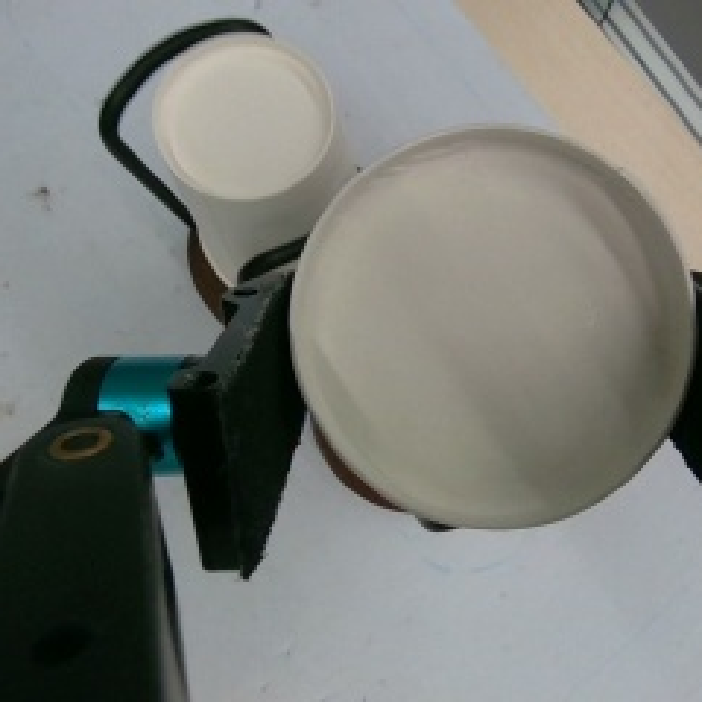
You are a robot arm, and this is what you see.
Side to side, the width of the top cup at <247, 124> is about 5.1 cm.
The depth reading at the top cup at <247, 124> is 19.1 cm.
